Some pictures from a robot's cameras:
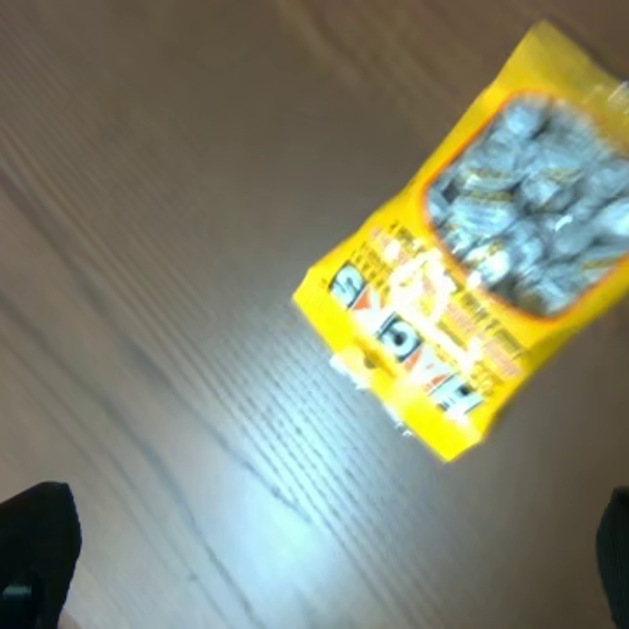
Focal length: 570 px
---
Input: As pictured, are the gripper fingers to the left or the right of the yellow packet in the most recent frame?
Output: left
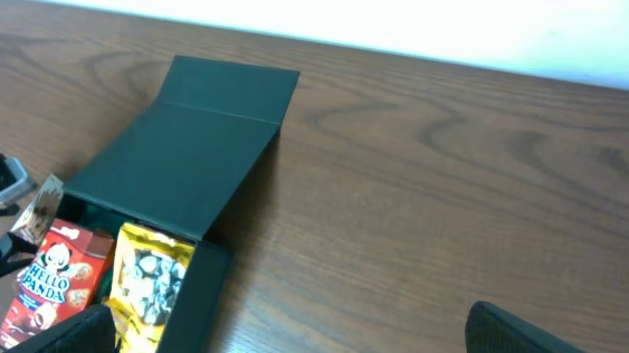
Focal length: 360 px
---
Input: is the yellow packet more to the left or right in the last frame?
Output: left
